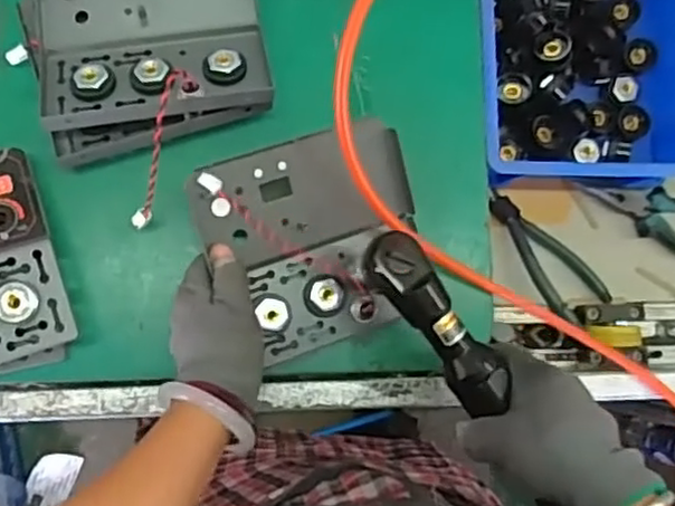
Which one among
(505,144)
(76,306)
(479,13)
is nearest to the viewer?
(76,306)

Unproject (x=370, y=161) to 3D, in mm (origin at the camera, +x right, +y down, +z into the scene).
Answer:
(22, -67, 538)

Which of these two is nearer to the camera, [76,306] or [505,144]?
[76,306]

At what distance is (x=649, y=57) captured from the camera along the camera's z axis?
0.687 m

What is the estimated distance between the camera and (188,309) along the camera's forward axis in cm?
48.1

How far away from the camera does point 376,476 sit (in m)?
0.444

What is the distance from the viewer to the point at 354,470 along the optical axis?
0.457m

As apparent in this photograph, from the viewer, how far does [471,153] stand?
1.929 feet

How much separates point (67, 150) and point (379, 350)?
27.2cm

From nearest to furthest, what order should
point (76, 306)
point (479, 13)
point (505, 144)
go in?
point (76, 306) → point (479, 13) → point (505, 144)

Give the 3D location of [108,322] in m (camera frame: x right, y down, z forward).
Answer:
(-0.169, 0.051, 0.533)

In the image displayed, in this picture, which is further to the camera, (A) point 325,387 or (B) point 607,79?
(B) point 607,79

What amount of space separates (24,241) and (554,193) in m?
0.458

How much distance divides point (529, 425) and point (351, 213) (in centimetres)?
18.4

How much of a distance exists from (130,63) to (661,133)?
466 millimetres

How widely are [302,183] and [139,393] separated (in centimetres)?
19.4

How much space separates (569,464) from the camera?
427mm

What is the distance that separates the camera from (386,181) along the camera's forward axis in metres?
0.541

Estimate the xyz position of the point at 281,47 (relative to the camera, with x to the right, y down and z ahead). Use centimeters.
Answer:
(-4.8, -16.8, 59.4)

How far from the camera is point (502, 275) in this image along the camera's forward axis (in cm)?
67.6

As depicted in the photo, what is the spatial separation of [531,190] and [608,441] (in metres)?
0.282

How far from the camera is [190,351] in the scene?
47.4 cm
